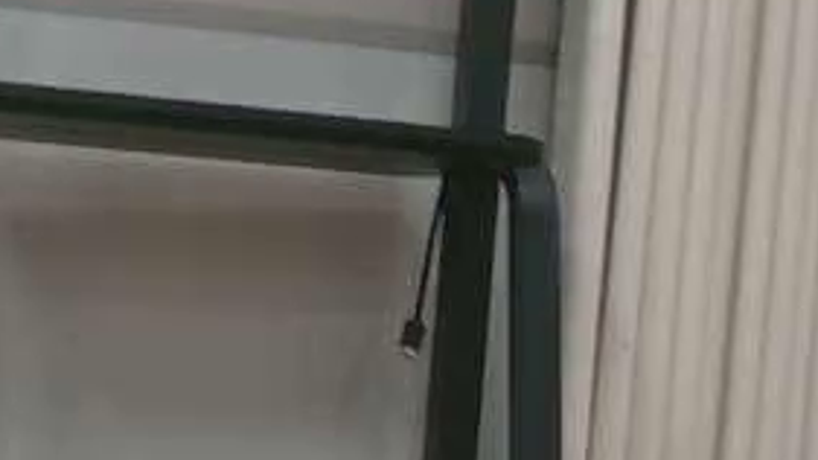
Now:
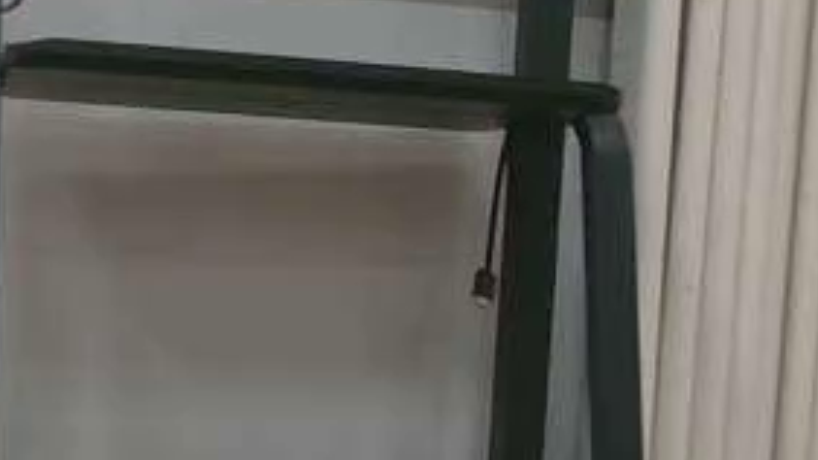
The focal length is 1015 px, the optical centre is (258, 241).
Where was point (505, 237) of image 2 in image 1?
[438, 287]
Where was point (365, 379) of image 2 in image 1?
[295, 425]
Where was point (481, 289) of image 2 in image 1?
[409, 340]
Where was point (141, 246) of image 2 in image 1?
[68, 284]
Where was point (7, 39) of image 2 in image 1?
out of view
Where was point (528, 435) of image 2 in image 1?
out of view
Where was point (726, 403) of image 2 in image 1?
out of view
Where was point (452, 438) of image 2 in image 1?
out of view
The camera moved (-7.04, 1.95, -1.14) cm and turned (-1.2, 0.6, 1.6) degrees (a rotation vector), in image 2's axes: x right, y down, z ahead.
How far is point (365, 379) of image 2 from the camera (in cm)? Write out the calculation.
Same point in image 1: (295, 425)
Lens distortion: small
With the camera's turn undone = (295, 425) rotated by (1.2, -0.6, -1.6) degrees = (289, 402)
Parallax in x = 289 - 365 = -76 px
Pixels from centre = 289 - 258 = 31 px
Depth = (focal length · move right - pixels from centre · move ahead) / parallax = (1015 · (-7.04) - 31 · (-1.14)) / (-76) = (-7145.6 - (-35.34)) / (-76) = -7110.26 / (-76) = 93.6 cm
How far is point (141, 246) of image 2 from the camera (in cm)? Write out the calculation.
Same point in image 1: (68, 284)
Lens distortion: small
With the camera's turn undone = (68, 284) rotated by (1.2, -0.6, -1.6) degrees = (58, 268)
Parallax in x = 58 - 141 = -83 px
Pixels from centre = 58 - 258 = -200 px
Depth = (focal length · move right - pixels from centre · move ahead) / parallax = (1015 · (-7.04) - (-200) · (-1.14)) / (-83) = (-7145.6 - 228) / (-83) = -7373.6 / (-83) = 88.8 cm
